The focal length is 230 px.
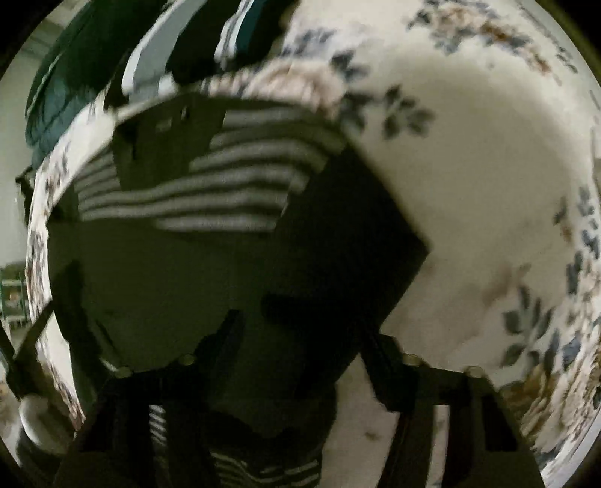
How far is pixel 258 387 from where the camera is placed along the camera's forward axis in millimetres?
141

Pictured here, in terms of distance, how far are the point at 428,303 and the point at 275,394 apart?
124 millimetres

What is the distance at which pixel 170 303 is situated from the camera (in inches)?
6.57

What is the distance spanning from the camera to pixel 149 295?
0.563ft

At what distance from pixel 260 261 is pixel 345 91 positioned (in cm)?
15.5

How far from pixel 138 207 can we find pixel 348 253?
0.211m

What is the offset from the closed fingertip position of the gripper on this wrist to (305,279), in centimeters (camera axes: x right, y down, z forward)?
(0.3, -2.0, 2.1)

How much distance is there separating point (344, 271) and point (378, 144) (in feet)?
0.319

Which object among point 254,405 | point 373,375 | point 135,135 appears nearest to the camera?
point 373,375

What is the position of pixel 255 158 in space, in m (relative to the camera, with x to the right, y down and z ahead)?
(-0.033, -0.074, 0.166)

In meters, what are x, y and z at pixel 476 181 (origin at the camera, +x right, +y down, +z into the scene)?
(0.135, -0.055, 0.132)

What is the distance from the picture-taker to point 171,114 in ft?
0.632

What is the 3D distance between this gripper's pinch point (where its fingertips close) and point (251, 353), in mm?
50

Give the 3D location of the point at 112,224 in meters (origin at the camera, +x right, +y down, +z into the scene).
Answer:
(-0.212, -0.034, 0.200)

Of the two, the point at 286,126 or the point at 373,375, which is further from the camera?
the point at 286,126

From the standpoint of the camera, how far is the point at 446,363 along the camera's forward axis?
13.5 centimetres

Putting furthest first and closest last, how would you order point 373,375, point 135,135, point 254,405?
point 135,135
point 254,405
point 373,375

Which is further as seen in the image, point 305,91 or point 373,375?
point 305,91

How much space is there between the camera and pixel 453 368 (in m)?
0.133

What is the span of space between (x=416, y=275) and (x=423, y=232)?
0.098 feet

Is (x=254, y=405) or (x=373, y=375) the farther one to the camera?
(x=254, y=405)

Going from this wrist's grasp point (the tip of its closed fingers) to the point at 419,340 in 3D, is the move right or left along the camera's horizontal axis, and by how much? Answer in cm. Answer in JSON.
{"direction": "right", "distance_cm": 8.6}

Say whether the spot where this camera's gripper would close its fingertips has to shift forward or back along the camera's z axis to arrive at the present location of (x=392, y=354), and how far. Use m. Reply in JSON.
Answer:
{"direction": "back", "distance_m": 0.051}

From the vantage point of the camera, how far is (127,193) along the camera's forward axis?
20.3 centimetres

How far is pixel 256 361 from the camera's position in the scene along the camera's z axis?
0.145 metres

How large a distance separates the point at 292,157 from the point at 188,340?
0.528 feet

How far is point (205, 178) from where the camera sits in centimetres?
17.6
